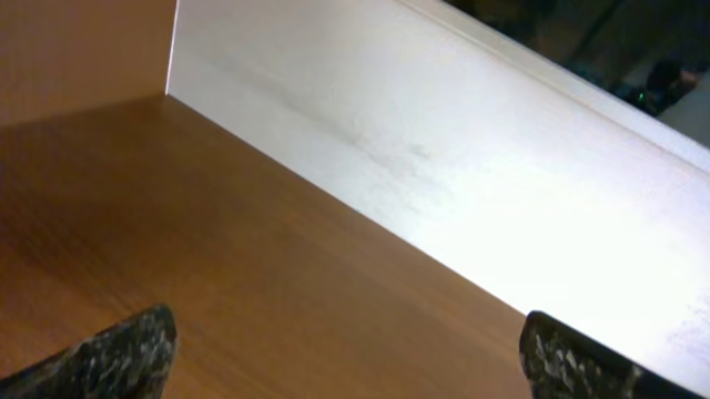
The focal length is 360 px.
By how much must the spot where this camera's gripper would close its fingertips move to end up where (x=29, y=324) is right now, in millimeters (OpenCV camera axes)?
(-307, 83, 241)

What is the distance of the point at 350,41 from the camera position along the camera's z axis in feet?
1.936

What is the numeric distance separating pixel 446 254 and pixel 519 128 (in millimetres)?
269

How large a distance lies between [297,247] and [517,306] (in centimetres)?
44.2

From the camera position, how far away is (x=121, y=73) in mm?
627

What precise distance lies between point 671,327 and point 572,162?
351mm

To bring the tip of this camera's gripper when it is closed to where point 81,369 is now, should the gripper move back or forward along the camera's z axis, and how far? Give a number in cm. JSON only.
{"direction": "back", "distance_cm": 3.3}

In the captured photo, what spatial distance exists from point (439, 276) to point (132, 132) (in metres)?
0.600

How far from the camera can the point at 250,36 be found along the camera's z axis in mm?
641

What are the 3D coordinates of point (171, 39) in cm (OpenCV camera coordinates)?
(-35.7, -31.2, 69.1)

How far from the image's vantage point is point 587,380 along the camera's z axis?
0.071 metres

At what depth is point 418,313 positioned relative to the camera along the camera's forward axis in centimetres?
57.4

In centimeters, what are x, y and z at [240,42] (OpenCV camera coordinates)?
(-21.1, -28.7, 65.2)

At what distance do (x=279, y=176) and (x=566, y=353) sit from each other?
652 millimetres

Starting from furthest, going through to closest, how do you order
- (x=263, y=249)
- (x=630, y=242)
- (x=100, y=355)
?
(x=630, y=242)
(x=263, y=249)
(x=100, y=355)

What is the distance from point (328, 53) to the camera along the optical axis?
1.999 ft

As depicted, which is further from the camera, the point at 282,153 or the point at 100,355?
the point at 282,153

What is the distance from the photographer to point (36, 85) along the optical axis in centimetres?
50.0

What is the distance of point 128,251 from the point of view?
439 millimetres

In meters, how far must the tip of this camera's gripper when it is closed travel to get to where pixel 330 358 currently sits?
0.387

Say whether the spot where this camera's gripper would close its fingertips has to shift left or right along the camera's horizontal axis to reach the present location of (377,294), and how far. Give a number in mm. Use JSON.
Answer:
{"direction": "right", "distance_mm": 35}

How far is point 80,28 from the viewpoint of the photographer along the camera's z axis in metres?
0.515

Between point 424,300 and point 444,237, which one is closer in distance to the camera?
point 424,300

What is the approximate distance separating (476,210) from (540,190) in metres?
0.108

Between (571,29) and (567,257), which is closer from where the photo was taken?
(567,257)

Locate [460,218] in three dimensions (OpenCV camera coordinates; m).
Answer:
(0.191, 0.034, 0.656)

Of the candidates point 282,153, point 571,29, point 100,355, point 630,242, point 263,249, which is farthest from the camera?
point 571,29
